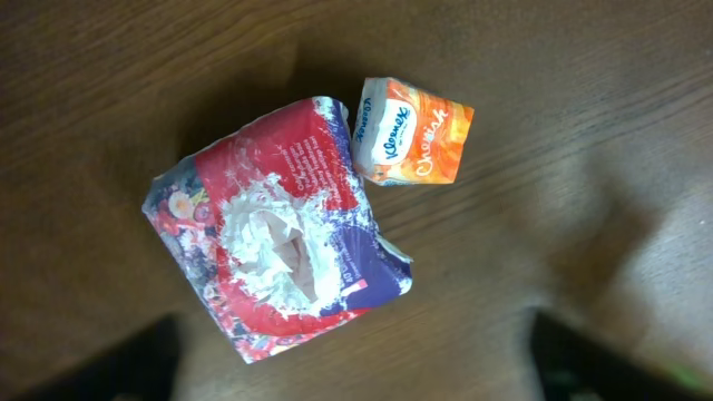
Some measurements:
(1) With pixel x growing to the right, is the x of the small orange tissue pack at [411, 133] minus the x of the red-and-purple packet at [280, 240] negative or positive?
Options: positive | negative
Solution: positive
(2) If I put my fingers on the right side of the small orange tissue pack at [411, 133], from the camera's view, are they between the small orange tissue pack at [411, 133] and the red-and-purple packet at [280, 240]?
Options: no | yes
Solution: no
